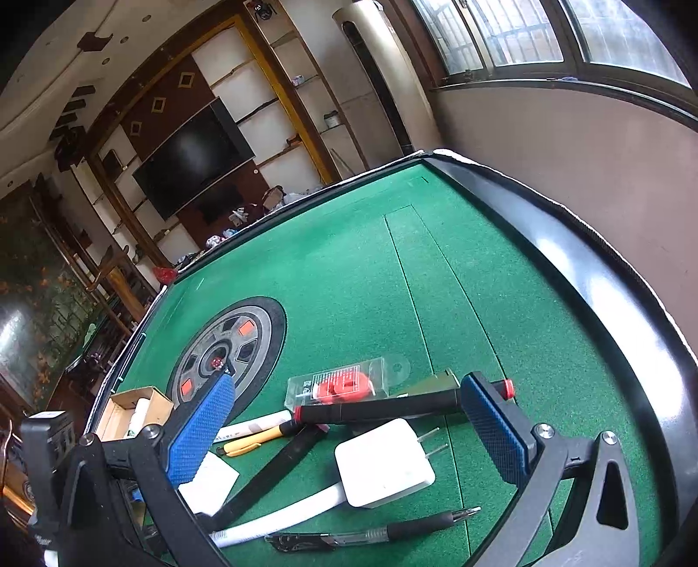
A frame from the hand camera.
Can you tell if the spot at 132,170 is more than 0.9 metres away from the camera?
A: No
B: Yes
B
I want to know how far the spot at 265,146 is from the camera.
A: 0.5 metres
B: 1.0 metres
C: 4.3 metres
D: 2.0 metres
D
For the spot at 552,392 and the spot at 223,242, whose distance to the camera is larger?
A: the spot at 552,392
B: the spot at 223,242
B
Is the spot at 145,141 in front of the spot at 444,384, as seen from the camera?
A: Yes
B: No
B
What's the camera depth reading for the spot at 324,94?
A: 3.2 metres
B: 0.9 metres
C: 1.7 metres
D: 5.9 metres
C
